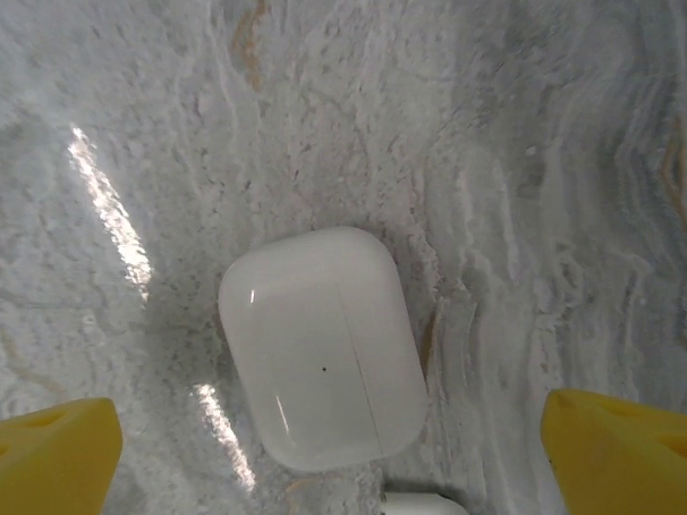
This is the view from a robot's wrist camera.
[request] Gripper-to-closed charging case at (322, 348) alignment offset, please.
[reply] Left by 0.2 centimeters, up by 0.5 centimeters.
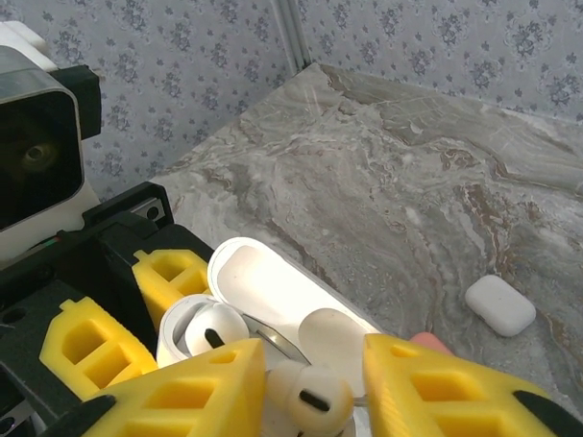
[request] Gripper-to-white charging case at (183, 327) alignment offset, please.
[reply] Left by 3.4 centimeters, up by 0.3 centimeters.
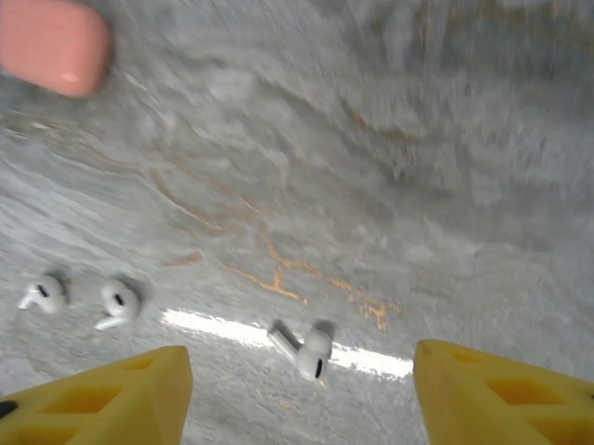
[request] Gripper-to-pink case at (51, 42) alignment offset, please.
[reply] Left by 12.0 centimeters, up by 7.5 centimeters.
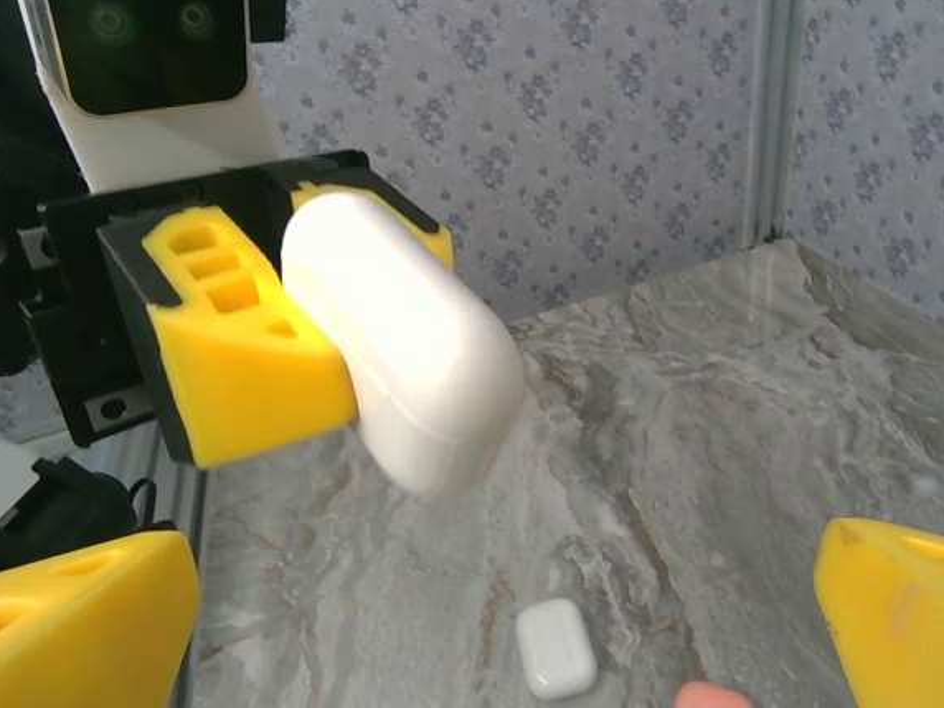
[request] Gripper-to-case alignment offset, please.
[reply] Left by 1.6 centimeters, up by 2.4 centimeters.
